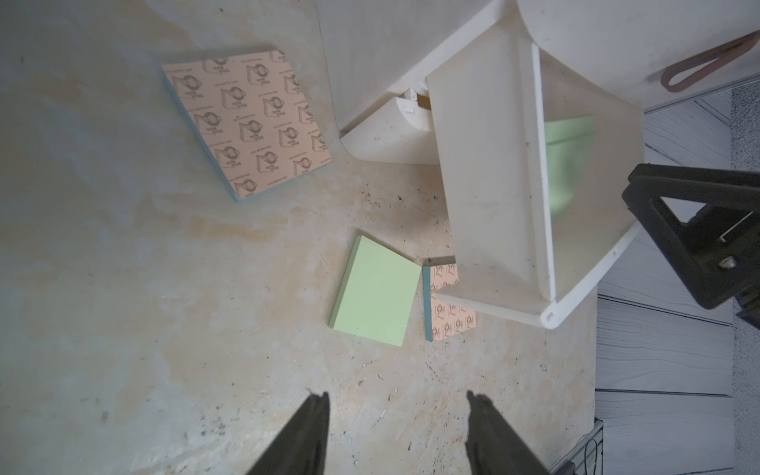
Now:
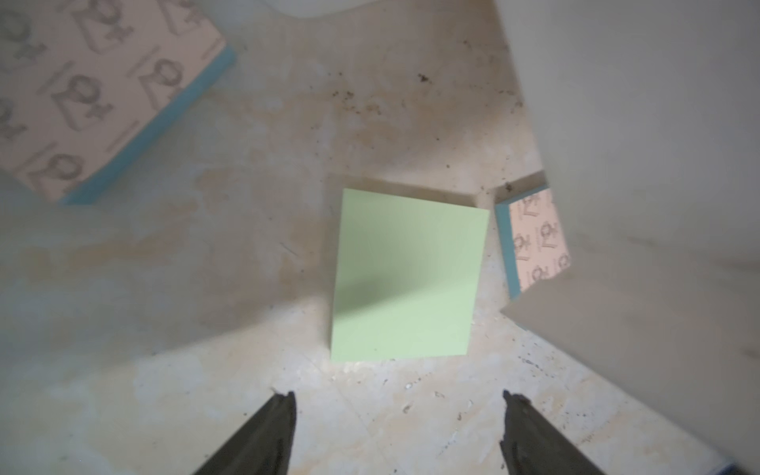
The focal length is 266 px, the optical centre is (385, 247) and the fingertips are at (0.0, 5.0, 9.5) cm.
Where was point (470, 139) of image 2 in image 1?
[415, 231]
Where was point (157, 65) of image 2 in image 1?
[302, 158]
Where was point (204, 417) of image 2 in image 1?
[243, 353]
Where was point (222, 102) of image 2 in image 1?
[315, 180]
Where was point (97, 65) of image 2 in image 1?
[279, 151]
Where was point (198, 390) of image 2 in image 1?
[247, 331]
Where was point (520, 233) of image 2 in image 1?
[433, 283]
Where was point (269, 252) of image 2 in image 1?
[313, 257]
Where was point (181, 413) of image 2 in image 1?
[231, 345]
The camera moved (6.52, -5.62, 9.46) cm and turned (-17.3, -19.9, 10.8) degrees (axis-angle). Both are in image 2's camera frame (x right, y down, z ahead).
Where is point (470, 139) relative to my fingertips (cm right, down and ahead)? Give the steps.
Match in image 1: (415, 231)
Lens distortion: small
Corrected for the turn = (415, 231) rotated by (17.3, 19.9, -10.8) degrees = (510, 123)
Disparity in x = 510 − 470 = 40 px
Pixels from centre = 510 − 385 = 125 px
Depth = (focal length × move right − pixels from centre × move ahead) / disparity = (266 × 6.52 − 125 × 9.46) / 40 = (1734.32 − 1182.5) / 40 = 551.82 / 40 = 13.8 cm
Right of the camera ≈ 4.4 cm
Down from the camera ≈ -5.3 cm
Offset = (right, down, depth) − fingertips = (4.4, -5.3, 13.8) − (0.0, 5.0, 9.5) = (4.4, -10.3, 4.3) cm
Between the fingers? no
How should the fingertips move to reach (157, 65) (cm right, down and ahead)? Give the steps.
Match in image 1: (302, 158)
Lens distortion: small
Corrected for the turn = (302, 158) rotated by (17.3, 19.9, -10.8) degrees = (368, 75)
Disparity in x = 368 − 157 = 211 px
Pixels from centre = 368 − 385 = -17 px
Depth = (focal length × move right − pixels from centre × move ahead) / disparity = (266 × 6.52 − (-17) × 9.46) / 211 = (1734.32 − (-160.82)) / 211 = 1895.14 / 211 = 9.0 cm
Right of the camera ≈ -7.7 cm
Down from the camera ≈ -5.8 cm
Offset = (right, down, depth) − fingertips = (-7.7, -5.8, 9.0) − (0.0, 5.0, 9.5) = (-7.7, -10.8, -0.5) cm
Between the fingers? no
